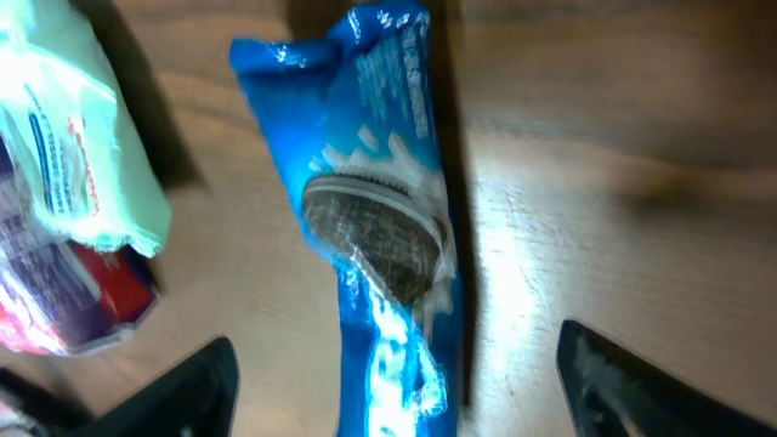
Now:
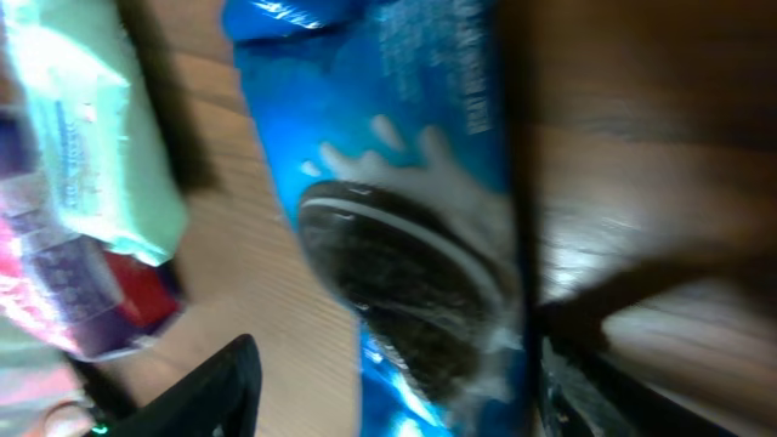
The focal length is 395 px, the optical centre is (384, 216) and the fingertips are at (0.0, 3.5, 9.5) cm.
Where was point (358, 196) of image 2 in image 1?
[349, 181]
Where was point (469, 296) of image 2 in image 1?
[422, 243]
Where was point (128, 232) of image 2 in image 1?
[123, 226]
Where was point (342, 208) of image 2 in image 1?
[338, 190]
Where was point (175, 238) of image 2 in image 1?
[166, 232]
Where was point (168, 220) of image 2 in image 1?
[161, 213]
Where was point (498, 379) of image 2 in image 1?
[443, 298]
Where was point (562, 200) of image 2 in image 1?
[477, 177]
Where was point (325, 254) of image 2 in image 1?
[324, 224]
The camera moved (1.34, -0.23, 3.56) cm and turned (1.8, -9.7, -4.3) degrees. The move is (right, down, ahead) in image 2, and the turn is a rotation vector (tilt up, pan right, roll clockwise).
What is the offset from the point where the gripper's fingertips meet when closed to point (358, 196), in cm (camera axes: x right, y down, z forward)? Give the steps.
Same point in image 1: (349, 181)
Lens distortion: small
With the camera's turn undone = (349, 181) rotated by (-1.8, 9.7, 4.3) degrees = (418, 193)
Shift in x = 418 - 358 = 60 px
Pixels from centre = 418 - 384 = 34 px
Depth = (focal length * move right - pixels from centre * move ahead) / shift = (395 * 1.34 - 34 * 3.56) / 60 = (529.3 - 121.04) / 60 = 408.26 / 60 = 6.8 cm
Right of the camera = (x - centre x) * depth / focal length = (358 - 384) * 6.8 / 395 = -0.4 cm
Down from the camera = (y - centre y) * depth / focal length = (196 - 216) * 6.8 / 395 = -0.3 cm
Offset = (right, down, depth) - fingertips = (-0.4, -0.3, 6.8) - (0.0, 3.5, 9.5) = (-0.4, -3.8, -2.7) cm
Is that point where the fingertips would close? no
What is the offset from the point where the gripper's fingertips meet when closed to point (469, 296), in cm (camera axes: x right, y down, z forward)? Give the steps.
Same point in image 1: (422, 243)
Lens distortion: small
With the camera's turn undone = (422, 243) rotated by (-1.8, 9.7, 4.3) degrees = (489, 262)
Shift in y = 262 - 296 = -34 px
Pixels from centre = 262 - 216 = 46 px
Depth = (focal length * move down - pixels from centre * move ahead) / shift = (395 * (-0.23) - 46 * 3.56) / (-34) = (-90.85 - 163.76) / (-34) = -254.61 / (-34) = 7.5 cm
Right of the camera = (x - centre x) * depth / focal length = (469 - 384) * 7.5 / 395 = 1.6 cm
Down from the camera = (y - centre y) * depth / focal length = (296 - 216) * 7.5 / 395 = 1.5 cm
Offset = (right, down, depth) - fingertips = (1.6, 1.5, 7.5) - (0.0, 3.5, 9.5) = (1.6, -2.0, -2.0) cm
Is that point where the fingertips would close? no
